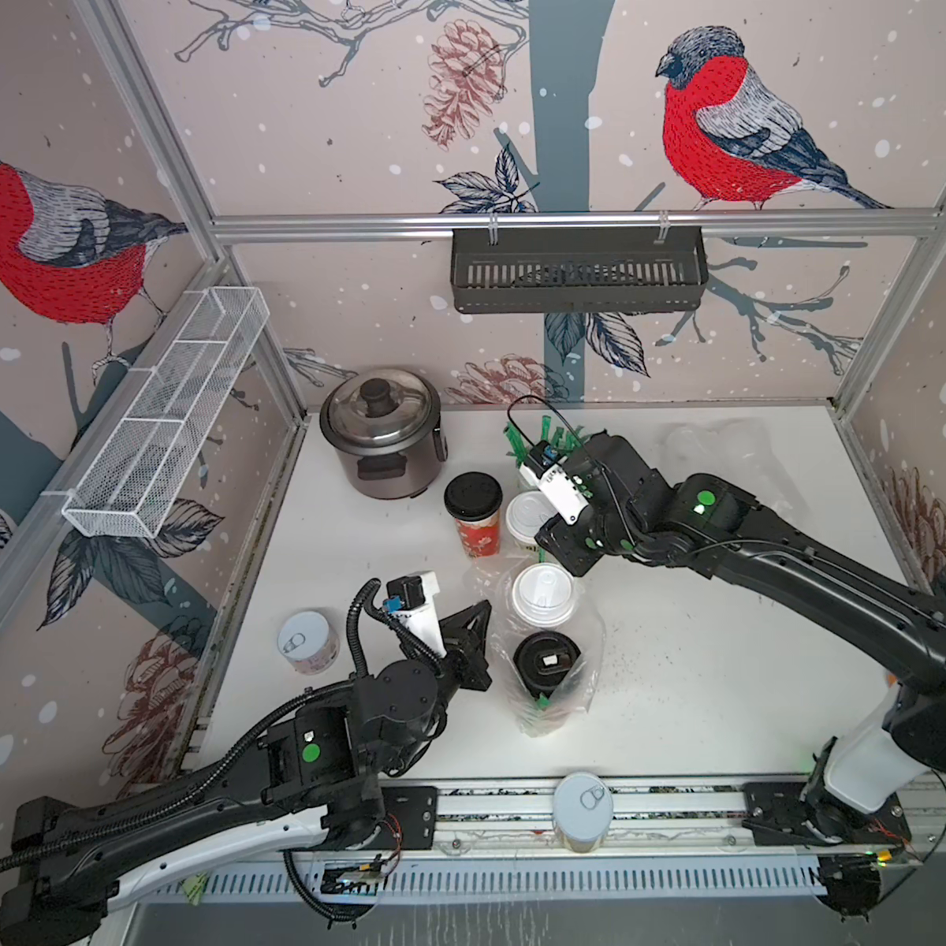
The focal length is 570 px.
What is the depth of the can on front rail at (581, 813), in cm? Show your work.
Edges: (550, 813), (612, 813)
Real size: about 7.7 cm
Size in pixels = 612 - 550 = 62 px
Depth = focal length * real size / size in pixels = 570 * 7.7 / 62 = 70.8 cm
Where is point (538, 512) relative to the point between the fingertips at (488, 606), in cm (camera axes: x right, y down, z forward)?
6.2, -10.4, 13.9
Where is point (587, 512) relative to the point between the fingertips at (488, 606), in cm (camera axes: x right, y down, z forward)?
11.6, -12.5, -8.7
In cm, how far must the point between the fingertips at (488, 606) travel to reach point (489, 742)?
24.9
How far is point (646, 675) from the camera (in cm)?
87.0
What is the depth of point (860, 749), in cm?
56.8
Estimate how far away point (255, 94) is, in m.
0.823
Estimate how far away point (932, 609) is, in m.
0.442
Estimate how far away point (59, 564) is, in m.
0.681
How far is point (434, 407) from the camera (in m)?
1.012
